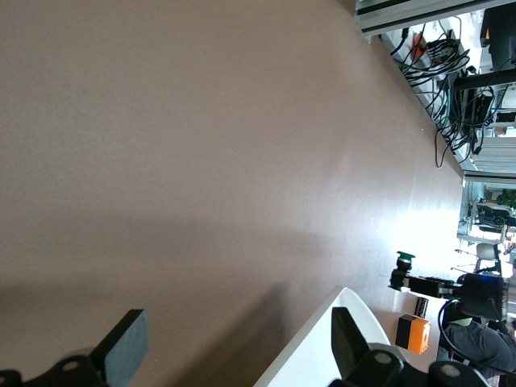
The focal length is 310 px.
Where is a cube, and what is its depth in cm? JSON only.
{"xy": [413, 332], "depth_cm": 83.7}
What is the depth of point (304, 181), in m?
0.433
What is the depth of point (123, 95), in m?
0.236
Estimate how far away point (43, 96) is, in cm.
19.7
